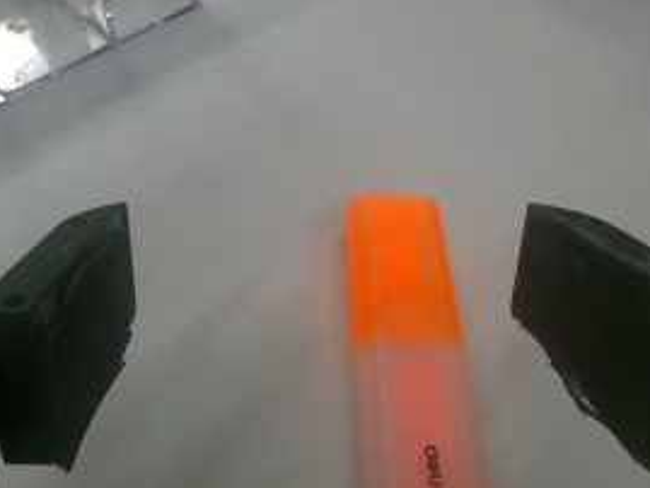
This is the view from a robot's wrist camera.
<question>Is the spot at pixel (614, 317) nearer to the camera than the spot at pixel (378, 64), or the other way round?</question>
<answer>spot at pixel (614, 317)</answer>
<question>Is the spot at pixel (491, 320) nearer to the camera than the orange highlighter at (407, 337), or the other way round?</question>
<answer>orange highlighter at (407, 337)</answer>
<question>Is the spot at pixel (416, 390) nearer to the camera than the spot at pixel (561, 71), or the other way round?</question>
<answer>spot at pixel (416, 390)</answer>
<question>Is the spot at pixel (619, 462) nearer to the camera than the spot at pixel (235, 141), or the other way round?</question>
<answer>spot at pixel (619, 462)</answer>
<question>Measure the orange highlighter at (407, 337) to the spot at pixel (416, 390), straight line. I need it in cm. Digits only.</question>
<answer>1.2</answer>
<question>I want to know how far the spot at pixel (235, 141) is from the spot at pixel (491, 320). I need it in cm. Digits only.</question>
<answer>8.9</answer>
